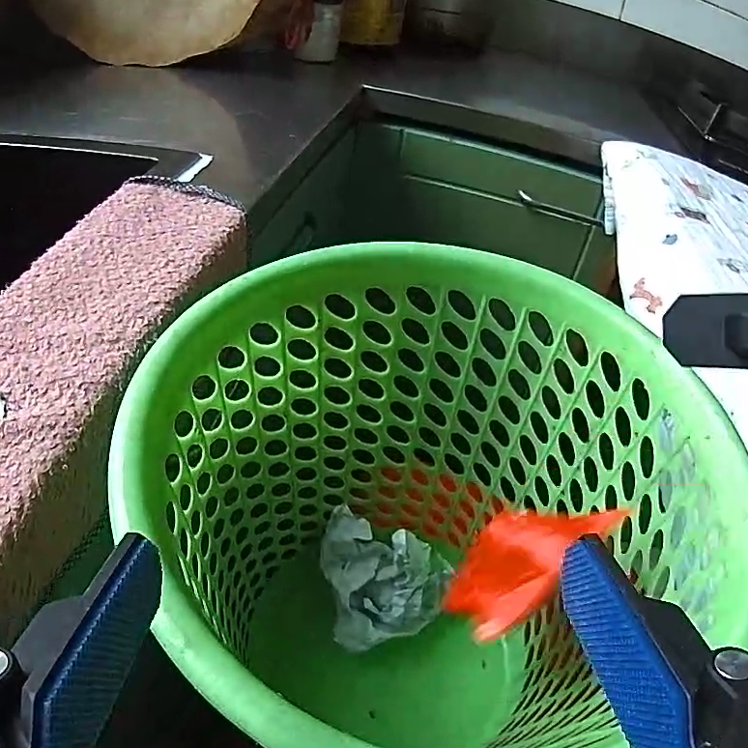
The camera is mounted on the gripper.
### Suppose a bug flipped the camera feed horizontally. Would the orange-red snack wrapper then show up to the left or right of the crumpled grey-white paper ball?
left

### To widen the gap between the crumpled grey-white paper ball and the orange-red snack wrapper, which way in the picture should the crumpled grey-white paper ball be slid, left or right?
left

